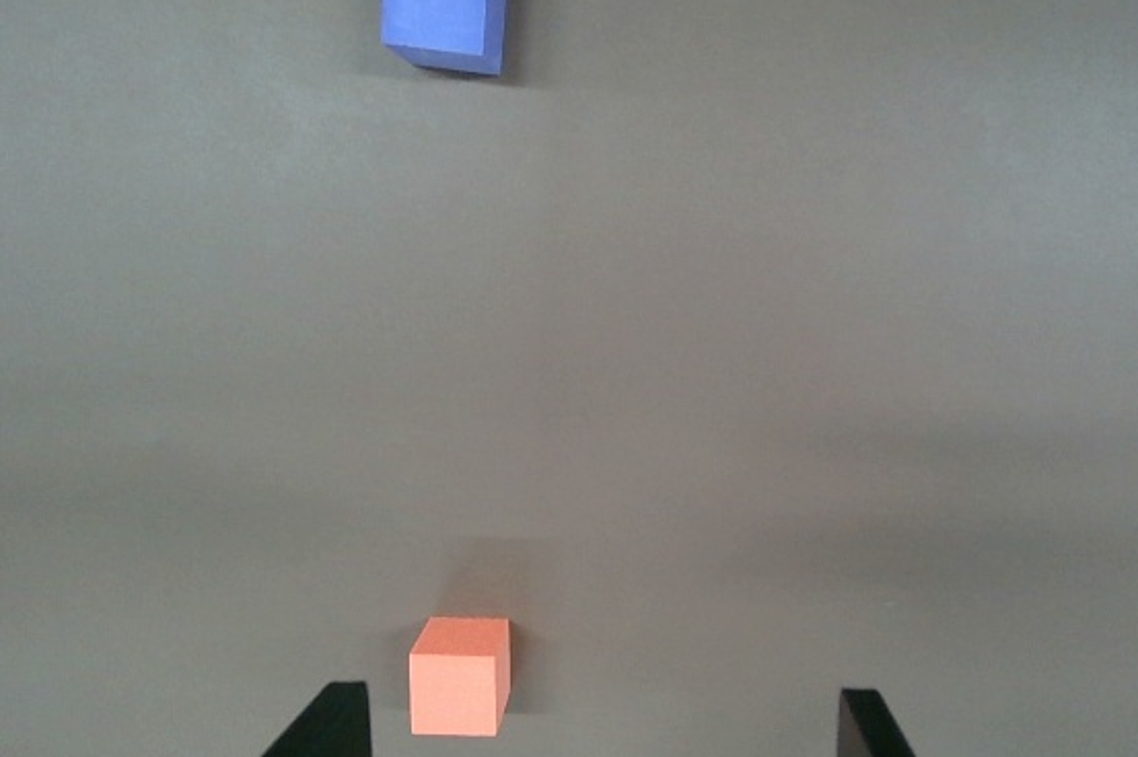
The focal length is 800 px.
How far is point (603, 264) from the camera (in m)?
0.550
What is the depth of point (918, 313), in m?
0.564
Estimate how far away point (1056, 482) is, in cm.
59.5
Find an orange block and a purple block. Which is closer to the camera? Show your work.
Orange block: pixel (457, 675), depth ≈ 55.7 cm
Purple block: pixel (443, 3), depth ≈ 45.7 cm
Compare the depths: 45.7 < 55.7
Closer to the camera: purple block
